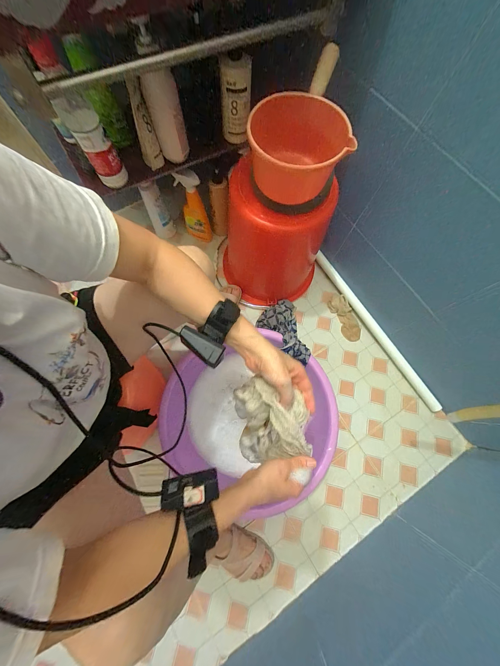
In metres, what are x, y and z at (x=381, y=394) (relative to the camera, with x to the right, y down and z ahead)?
(0.448, 0.209, 0.773)

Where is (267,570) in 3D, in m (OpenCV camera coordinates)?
(0.048, 0.635, 0.605)

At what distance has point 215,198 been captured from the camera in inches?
31.21

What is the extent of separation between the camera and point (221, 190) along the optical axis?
2.519ft

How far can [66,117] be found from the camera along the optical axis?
16.73 inches

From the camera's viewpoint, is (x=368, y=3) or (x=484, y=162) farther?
(x=484, y=162)

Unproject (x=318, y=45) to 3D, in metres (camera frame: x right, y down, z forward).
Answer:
(0.135, -0.568, 0.446)

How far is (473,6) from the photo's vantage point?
0.296 m

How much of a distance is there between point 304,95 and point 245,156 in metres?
0.262

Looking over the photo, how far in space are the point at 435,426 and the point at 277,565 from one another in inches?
25.08

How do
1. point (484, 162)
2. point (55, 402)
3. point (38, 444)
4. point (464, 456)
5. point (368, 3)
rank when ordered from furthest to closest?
point (464, 456) → point (484, 162) → point (368, 3) → point (55, 402) → point (38, 444)

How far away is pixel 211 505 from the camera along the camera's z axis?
29.5cm

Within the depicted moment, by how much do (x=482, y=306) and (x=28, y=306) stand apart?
0.921m

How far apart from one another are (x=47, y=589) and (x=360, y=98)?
922 mm

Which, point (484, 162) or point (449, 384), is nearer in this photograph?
point (484, 162)

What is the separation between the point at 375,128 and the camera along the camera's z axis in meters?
0.549

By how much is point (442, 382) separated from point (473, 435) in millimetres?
179

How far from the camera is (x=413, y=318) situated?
2.466 feet

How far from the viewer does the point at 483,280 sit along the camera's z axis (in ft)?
1.921

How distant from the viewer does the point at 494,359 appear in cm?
63.3

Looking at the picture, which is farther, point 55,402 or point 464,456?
point 464,456

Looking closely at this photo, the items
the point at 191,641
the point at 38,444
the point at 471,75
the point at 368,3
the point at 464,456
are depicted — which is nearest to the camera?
the point at 38,444

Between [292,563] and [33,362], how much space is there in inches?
31.56
